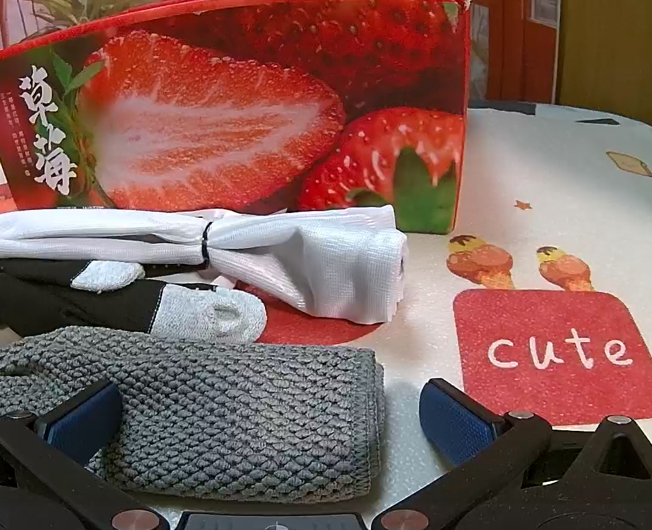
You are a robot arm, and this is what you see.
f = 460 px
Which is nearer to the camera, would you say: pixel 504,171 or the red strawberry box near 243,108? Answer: red strawberry box near 243,108
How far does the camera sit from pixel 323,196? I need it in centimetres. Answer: 24.8
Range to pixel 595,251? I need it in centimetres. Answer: 23.5
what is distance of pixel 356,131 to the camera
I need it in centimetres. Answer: 22.3
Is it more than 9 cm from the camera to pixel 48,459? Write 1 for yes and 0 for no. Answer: 0
